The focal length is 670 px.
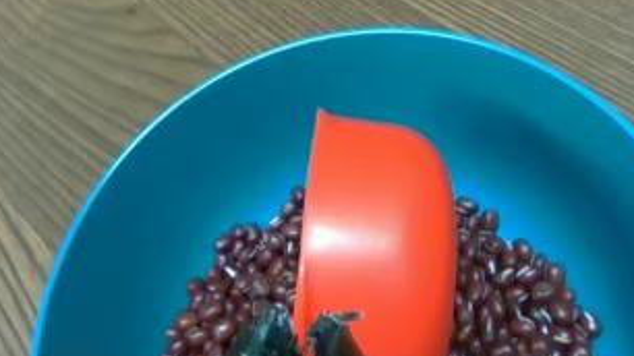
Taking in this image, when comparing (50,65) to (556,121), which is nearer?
(556,121)

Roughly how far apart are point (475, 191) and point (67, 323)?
0.437 feet

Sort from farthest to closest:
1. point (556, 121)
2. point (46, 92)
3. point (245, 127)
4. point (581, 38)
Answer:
point (46, 92) → point (581, 38) → point (245, 127) → point (556, 121)

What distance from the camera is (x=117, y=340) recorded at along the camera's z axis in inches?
7.96

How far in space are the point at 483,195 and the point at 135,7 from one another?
247 mm

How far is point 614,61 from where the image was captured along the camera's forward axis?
0.981 feet

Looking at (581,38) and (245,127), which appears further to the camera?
(581,38)

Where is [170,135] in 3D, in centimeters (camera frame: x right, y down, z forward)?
(-4.5, -1.3, 20.8)

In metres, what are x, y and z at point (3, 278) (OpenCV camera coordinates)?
(-0.144, 0.046, 0.314)

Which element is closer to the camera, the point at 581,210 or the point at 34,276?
the point at 581,210

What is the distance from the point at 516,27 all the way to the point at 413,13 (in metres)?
0.05

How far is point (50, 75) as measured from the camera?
0.37 meters

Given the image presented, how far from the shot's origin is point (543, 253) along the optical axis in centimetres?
21.8

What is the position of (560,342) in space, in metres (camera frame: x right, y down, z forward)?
(0.070, 0.047, 0.198)

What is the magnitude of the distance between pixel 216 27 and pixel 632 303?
0.25m

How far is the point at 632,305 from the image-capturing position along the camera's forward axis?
0.613 ft

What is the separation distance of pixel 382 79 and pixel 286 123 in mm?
35

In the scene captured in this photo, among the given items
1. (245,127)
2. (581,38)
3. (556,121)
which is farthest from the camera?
(581,38)

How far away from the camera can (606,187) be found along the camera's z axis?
18.4cm

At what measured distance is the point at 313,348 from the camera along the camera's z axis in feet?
0.29

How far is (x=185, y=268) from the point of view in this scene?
229 millimetres

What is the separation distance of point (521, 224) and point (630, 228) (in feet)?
0.15

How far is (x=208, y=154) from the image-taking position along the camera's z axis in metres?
0.22
